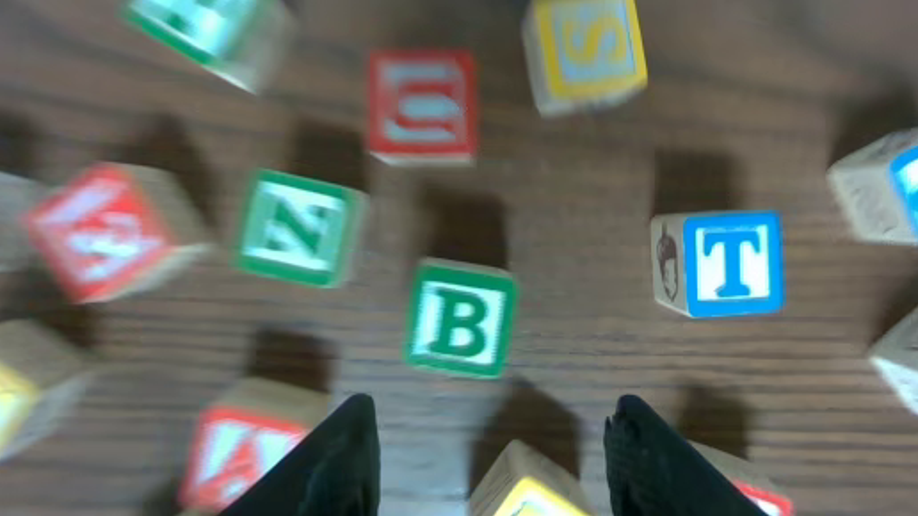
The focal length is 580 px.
I need the offset from my fingertips to the red-lettered block near (422, 80) along my own left/right, up/down and forward/back axes. Left: 18mm; up: 36mm; forward: 98mm.
Measured only along the gripper's pointing direction, how far away from the fingertips is the blue-lettered cube near (716, 249)? Approximately 82mm.
Is the green-marked cube near (467, 294) at a distance of less than 39mm from the tips of the gripper fingers? (yes/no) No.
I need to line up with the blue-lettered cube near (716, 249). How far sideways? Right: 69mm.
